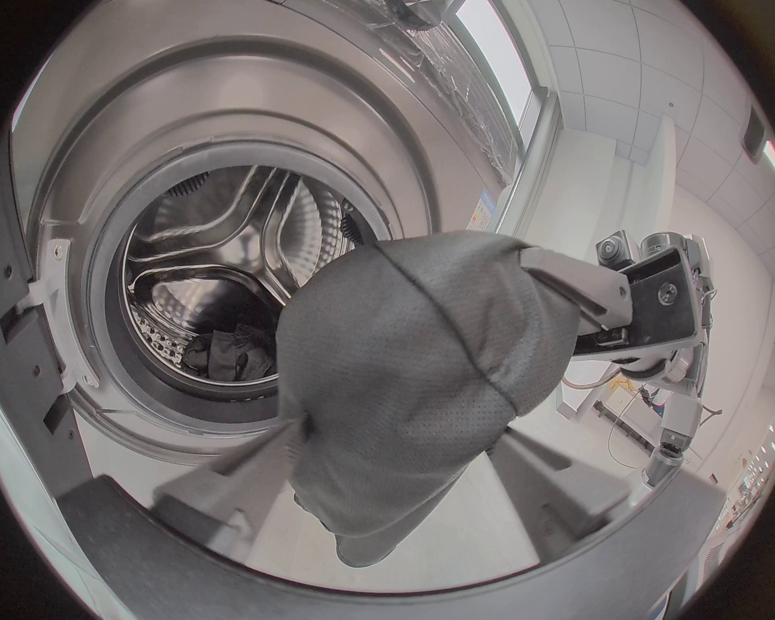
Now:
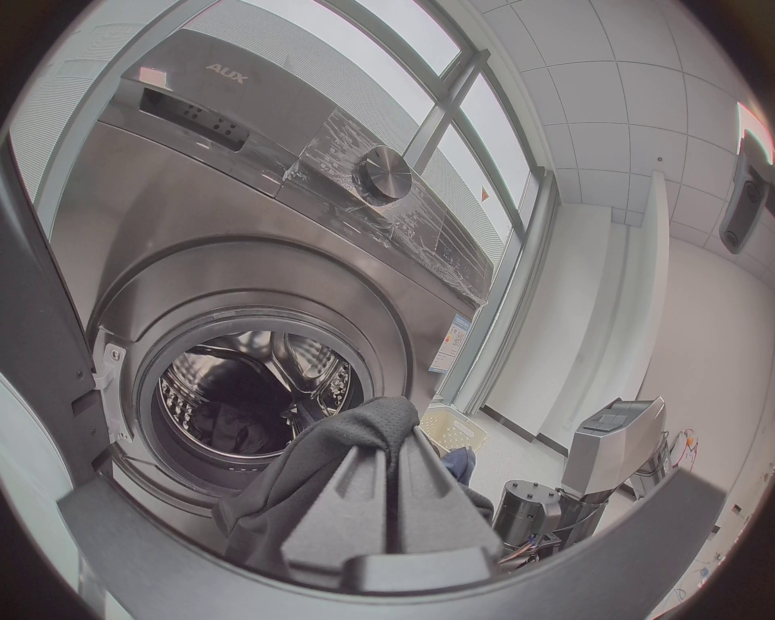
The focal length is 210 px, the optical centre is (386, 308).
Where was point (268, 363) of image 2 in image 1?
[261, 279]
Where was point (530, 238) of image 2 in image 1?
[530, 157]
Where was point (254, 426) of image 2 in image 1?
[253, 351]
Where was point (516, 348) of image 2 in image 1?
hidden
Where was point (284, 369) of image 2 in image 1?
[282, 285]
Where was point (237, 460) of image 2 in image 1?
[239, 389]
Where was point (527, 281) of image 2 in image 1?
[526, 201]
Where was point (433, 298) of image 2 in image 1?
[463, 157]
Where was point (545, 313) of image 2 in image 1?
[543, 237]
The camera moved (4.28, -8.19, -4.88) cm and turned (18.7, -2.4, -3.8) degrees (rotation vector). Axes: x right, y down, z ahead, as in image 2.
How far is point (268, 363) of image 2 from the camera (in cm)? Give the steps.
In image 1: (261, 279)
Lens distortion: too large to triangulate
Estimated depth ≈ 47.0 cm
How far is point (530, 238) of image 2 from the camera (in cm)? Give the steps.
In image 1: (530, 157)
Lens distortion: too large to triangulate
Estimated depth ≈ 187.8 cm
